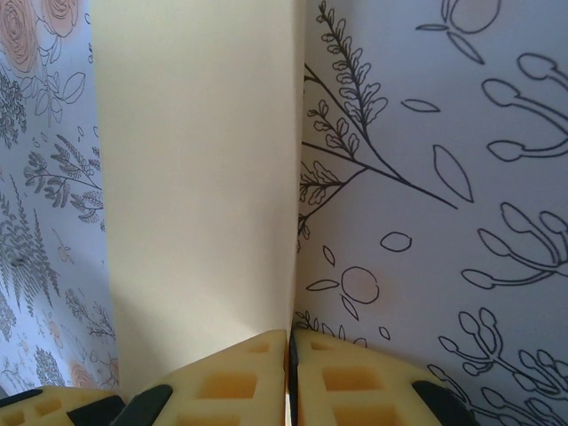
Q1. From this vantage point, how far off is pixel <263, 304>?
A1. Roughly 9.6 cm

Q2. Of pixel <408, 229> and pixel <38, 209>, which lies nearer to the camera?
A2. Pixel <408, 229>

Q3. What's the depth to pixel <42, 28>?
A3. Roughly 13.1 cm

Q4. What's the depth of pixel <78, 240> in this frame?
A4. Roughly 15.7 cm

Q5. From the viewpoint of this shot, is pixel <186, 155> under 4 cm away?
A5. No

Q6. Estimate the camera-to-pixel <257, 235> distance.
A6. Roughly 9.1 cm

